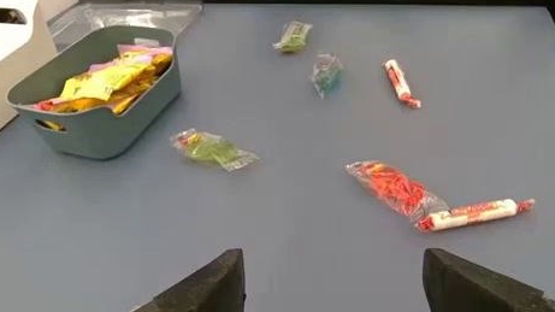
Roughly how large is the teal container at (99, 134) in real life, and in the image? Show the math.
Real size: about 15.9 cm
Edges: (43, 137), (175, 42)
Size in the image = sqrt((175 - 43)^2 + (137 - 42)^2) = 163 px
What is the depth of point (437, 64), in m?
0.428
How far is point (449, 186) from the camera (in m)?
0.307
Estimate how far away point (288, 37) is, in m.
0.468
